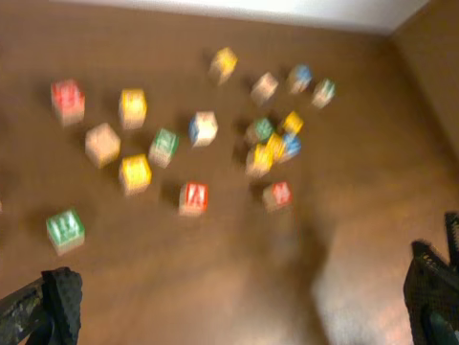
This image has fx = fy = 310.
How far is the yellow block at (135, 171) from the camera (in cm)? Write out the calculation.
True size ≈ 3.8 cm
Edges: (132, 156), (139, 185)
Apparent size = √((139 − 132)² + (185 − 156)²) = 30 px
Distance = focal length × true size ÷ apparent size = 310 × 3.8 ÷ 30 = 39.3 cm
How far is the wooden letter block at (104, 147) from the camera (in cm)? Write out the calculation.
True size ≈ 5.0 cm
Edges: (90, 129), (113, 159)
Apparent size = √((113 − 90)² + (159 − 129)²) = 38 px
Distance = focal length × true size ÷ apparent size = 310 × 5.0 ÷ 38 = 40.8 cm
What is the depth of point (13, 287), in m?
0.325
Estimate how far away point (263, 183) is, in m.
0.524
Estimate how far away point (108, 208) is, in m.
0.397
